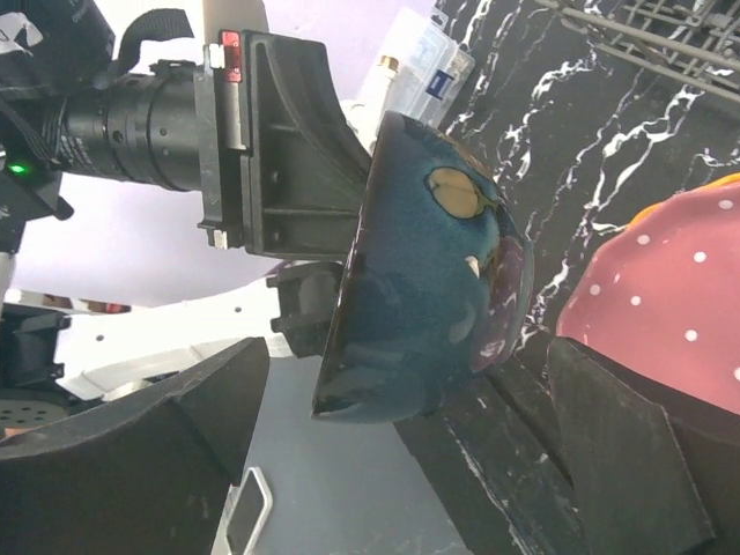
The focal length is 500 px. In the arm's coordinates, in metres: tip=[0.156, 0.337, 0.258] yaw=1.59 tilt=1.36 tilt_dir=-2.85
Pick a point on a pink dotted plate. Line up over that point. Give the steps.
Pink dotted plate: at (738, 297)
Where the gripper would land: (726, 402)
Gap right in the picture: about 0.034 m
Gap up in the picture: about 0.046 m
Picture right, in the arm's axes = (cos(yaw), sin(yaw)) = (cos(1.59), sin(1.59)) = (-0.019, 1.000)
Picture up, in the arm's axes = (-sin(yaw), cos(yaw)) = (-1.000, -0.019)
Move = gap right * picture right + gap up * picture up = 0.034 * (-0.019, 1.000) + 0.046 * (-1.000, -0.019) = (-0.047, 0.033) m
Goal = tip + move = (0.156, 0.337) + (-0.047, 0.033) = (0.109, 0.370) m
Length of the move = sqrt((-0.047)^2 + 0.033^2) = 0.057 m
Lined up before moving (within 0.02 m)? 0.057 >= 0.02, so no
